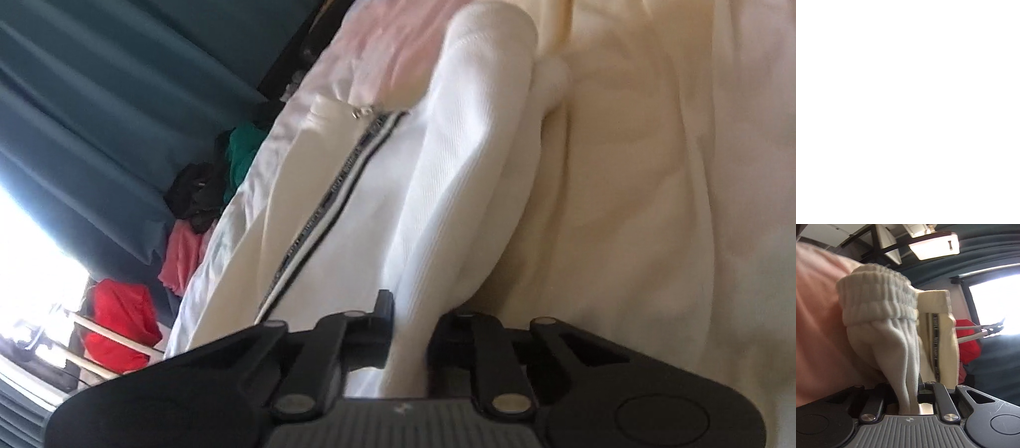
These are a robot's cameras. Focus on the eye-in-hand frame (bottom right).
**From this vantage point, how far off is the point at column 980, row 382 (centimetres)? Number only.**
151.5

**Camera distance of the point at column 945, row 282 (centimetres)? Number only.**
155.5

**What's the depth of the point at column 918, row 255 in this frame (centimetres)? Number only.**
110.0

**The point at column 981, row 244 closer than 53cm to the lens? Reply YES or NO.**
NO

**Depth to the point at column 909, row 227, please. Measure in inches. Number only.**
35.8

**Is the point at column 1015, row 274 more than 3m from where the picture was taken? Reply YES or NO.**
NO

